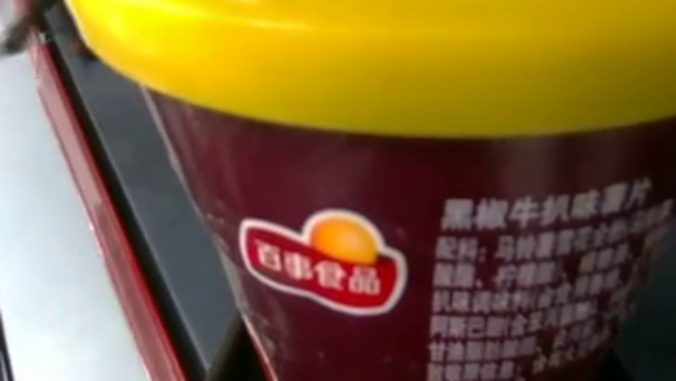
1. I want to know how far the spot at x=102, y=90 is from the camera.
Its depth is about 16.4 inches.
2. Using depth, how far is the spot at x=102, y=90 from the spot at x=399, y=374?
roughly 15.8 inches
3. depth of the spot at x=161, y=198
13.5 inches.
4. I need to know if the spot at x=223, y=297 is closer than 5 inches to the camera. Return a boolean.
False
5. What's the range from the camera to the spot at x=180, y=217?
Close to 13.1 inches.
6. Estimate how far the spot at x=125, y=378 lies from the spot at x=161, y=198 in the physical scene.
I'd say 40.2 inches.
